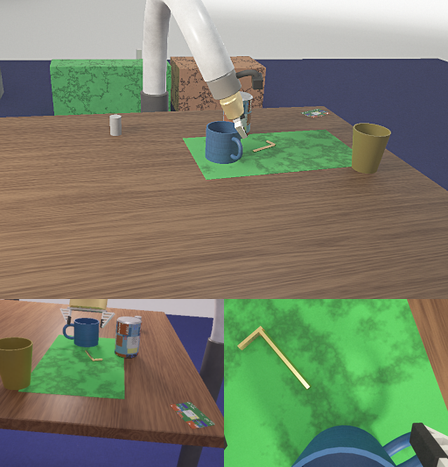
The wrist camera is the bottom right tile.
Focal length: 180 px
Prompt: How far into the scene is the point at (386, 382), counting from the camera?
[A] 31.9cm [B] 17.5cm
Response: [B]

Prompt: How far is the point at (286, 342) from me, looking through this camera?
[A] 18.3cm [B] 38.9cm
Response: [A]

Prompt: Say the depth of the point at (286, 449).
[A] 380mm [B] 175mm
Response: [B]

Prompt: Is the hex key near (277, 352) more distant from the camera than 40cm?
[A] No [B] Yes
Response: [A]

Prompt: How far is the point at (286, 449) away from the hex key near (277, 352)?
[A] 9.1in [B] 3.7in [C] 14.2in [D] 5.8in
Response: [B]

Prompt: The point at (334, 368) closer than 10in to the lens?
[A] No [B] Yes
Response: [B]

